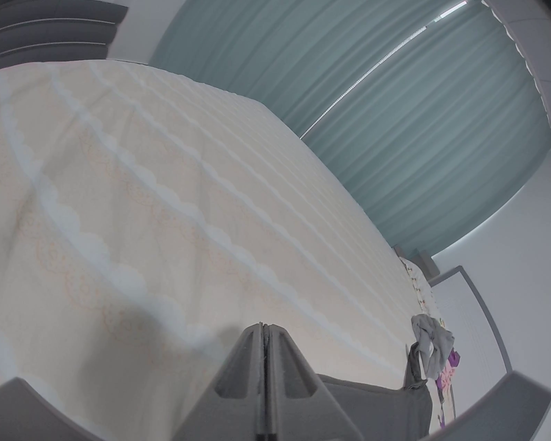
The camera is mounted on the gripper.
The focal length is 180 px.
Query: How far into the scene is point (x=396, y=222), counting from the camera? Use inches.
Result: Roughly 57.7 inches.
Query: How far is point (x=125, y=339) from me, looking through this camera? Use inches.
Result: Estimated at 2.4 inches.
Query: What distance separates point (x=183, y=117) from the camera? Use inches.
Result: About 9.6 inches from the camera.
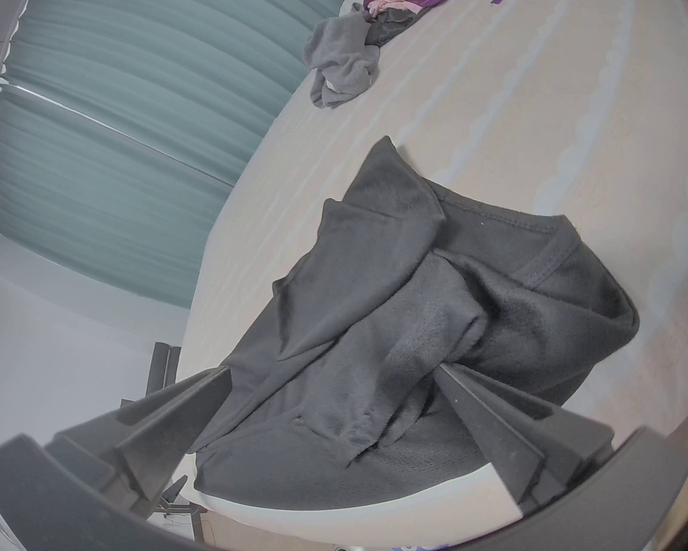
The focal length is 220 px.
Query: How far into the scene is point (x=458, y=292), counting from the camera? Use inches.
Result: Roughly 4.1 inches.
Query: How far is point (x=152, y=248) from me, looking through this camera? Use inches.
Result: Estimated at 64.2 inches.
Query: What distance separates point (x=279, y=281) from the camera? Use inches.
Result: About 9.4 inches from the camera.
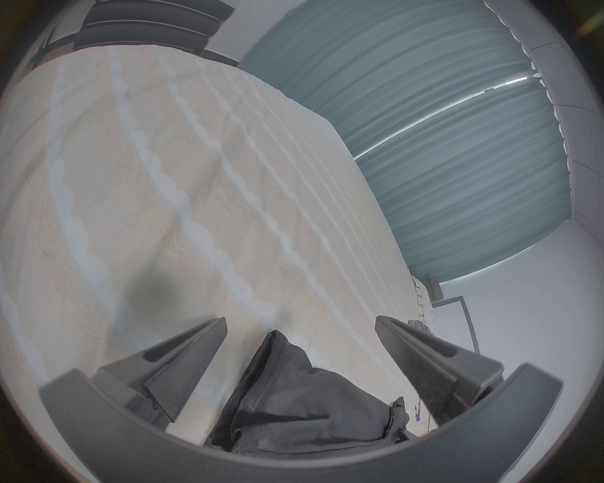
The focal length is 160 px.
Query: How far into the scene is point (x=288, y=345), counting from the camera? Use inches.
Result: Roughly 5.2 inches.
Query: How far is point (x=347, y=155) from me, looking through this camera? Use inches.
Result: Estimated at 35.6 inches.
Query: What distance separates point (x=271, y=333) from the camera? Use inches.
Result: About 5.2 inches from the camera.
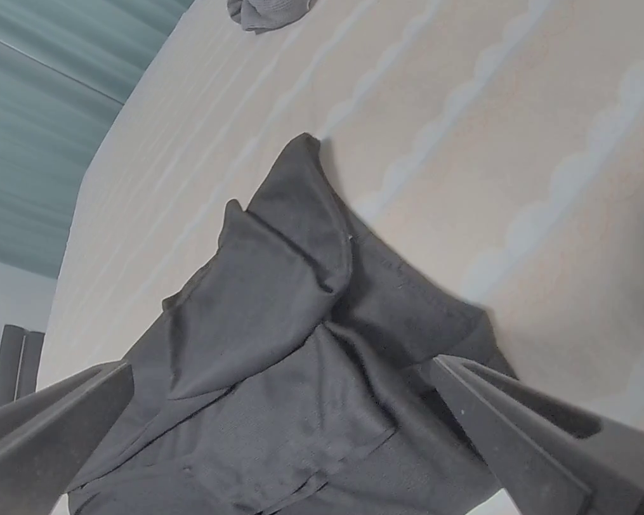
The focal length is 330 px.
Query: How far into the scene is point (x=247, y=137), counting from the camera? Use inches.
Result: Roughly 12.1 inches.
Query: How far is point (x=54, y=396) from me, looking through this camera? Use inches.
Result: Estimated at 2.4 inches.
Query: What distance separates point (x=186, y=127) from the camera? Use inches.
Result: About 17.4 inches from the camera.
